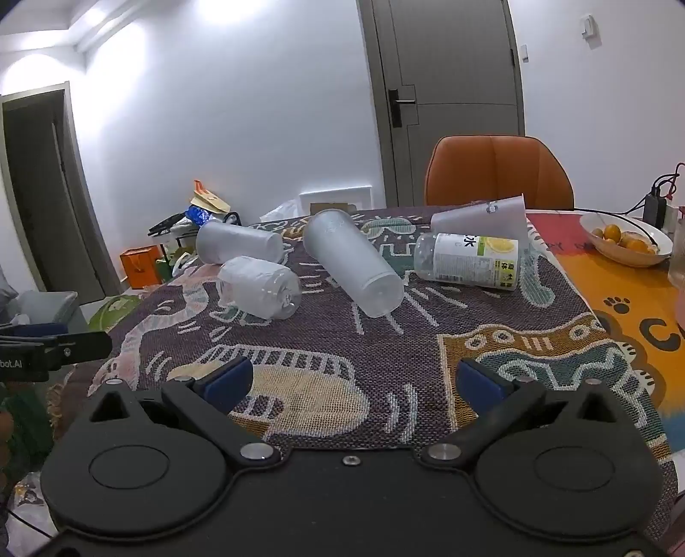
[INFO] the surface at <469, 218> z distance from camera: 439 mm
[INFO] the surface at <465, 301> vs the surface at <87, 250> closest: The surface at <465, 301>
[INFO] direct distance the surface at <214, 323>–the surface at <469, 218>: 382 mm
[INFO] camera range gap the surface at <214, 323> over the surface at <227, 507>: 343 mm
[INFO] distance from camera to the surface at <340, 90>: 1580 mm
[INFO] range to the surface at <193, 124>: 1749 mm
